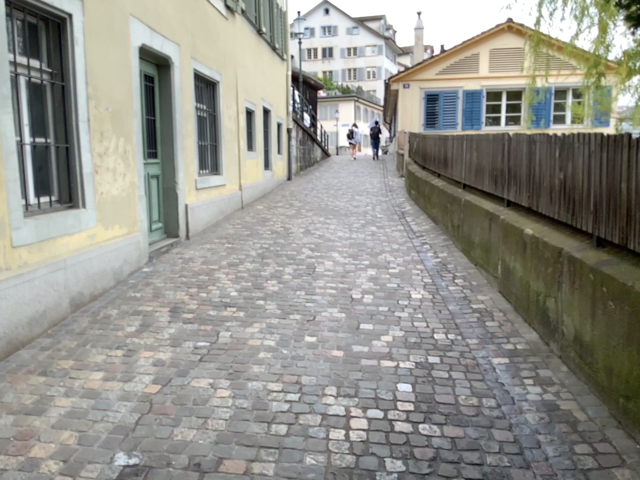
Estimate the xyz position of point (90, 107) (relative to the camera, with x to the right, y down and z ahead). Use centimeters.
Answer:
(-178, -102, 430)

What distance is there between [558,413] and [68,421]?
2.40 metres

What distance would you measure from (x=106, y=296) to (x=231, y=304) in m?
1.04

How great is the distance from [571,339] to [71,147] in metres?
3.78

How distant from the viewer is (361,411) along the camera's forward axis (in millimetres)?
2862

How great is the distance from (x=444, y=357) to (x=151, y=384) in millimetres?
1772

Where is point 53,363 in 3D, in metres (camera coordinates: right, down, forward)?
(-1.56, 0.72, 3.25)

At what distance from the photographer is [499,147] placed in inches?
189

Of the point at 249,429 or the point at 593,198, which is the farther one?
the point at 593,198

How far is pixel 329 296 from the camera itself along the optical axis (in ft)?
15.5

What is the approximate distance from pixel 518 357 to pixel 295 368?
4.61 ft

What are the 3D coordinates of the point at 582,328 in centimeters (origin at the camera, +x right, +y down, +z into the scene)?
(145, 49, 314)

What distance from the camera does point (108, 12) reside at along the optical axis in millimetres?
4656

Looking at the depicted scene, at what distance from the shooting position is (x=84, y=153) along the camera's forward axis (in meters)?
4.26

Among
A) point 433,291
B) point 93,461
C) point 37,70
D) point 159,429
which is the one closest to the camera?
point 93,461

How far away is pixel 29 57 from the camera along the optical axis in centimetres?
391

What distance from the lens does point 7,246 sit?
3266 millimetres

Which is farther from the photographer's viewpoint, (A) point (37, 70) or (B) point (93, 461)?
(A) point (37, 70)

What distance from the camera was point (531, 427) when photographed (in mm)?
2753

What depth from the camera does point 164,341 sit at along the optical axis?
143 inches

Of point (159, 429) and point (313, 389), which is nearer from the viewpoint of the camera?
point (159, 429)

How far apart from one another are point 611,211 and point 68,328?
341 cm

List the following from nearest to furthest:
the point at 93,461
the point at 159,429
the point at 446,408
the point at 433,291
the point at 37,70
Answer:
the point at 93,461 → the point at 159,429 → the point at 446,408 → the point at 37,70 → the point at 433,291
